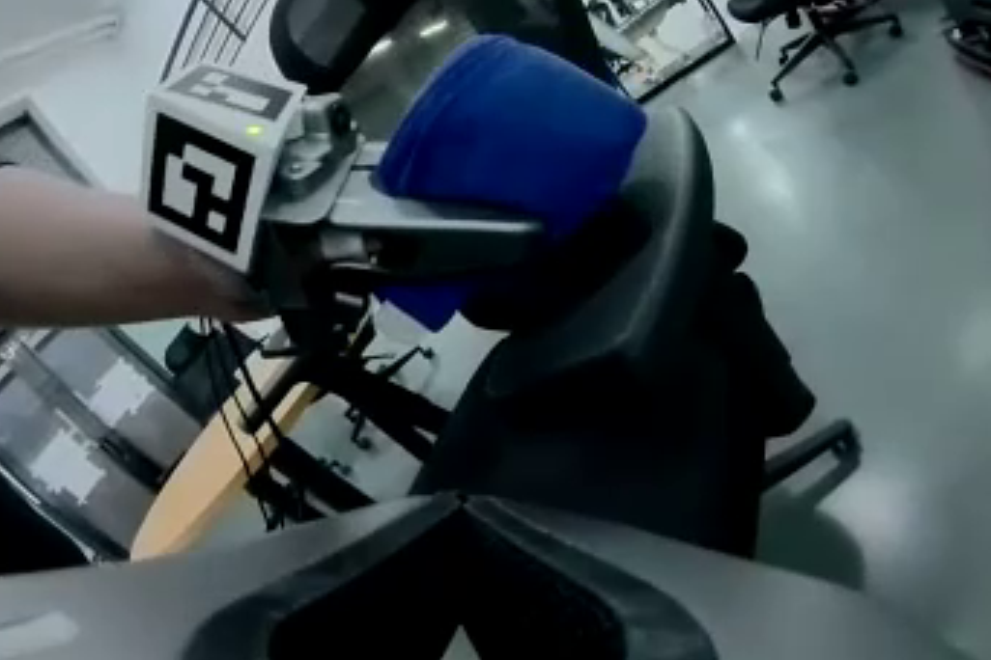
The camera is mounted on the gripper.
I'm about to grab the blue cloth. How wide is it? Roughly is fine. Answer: 10 cm
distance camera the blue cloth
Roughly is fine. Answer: 18 cm
